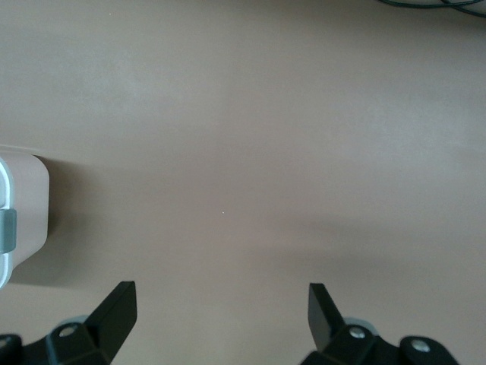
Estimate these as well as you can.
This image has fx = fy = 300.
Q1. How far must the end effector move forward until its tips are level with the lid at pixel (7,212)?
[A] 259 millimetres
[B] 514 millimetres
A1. A

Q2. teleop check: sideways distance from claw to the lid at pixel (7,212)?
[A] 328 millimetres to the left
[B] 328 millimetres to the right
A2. A

